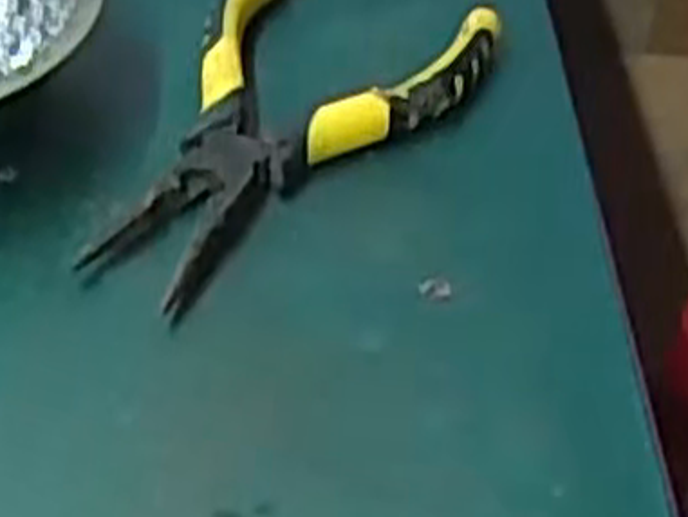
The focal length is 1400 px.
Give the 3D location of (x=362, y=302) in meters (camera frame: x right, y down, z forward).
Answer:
(0.005, 0.012, 0.379)

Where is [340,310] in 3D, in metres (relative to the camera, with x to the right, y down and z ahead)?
(-0.001, 0.014, 0.377)

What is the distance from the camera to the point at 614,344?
371mm

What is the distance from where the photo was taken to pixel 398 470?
13.51 inches

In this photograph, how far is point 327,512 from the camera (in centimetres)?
33.1

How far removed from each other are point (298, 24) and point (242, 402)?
15.5 centimetres

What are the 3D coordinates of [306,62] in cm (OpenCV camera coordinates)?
(-1.2, -6.2, 44.9)

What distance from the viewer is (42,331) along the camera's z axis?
0.36 m

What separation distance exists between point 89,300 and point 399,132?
4.18 inches

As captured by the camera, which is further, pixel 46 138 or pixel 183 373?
pixel 46 138

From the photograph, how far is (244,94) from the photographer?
41.3cm

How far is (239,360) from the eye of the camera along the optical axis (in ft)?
1.19

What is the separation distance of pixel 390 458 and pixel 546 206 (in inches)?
3.81

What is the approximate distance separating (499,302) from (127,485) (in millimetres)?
114

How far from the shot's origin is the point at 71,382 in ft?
1.17

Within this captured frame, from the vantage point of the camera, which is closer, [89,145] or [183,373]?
[183,373]

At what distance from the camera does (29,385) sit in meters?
0.35

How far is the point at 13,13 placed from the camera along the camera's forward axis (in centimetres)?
43.6

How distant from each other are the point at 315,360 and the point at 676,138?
0.70 metres

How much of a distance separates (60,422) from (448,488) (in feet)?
0.32
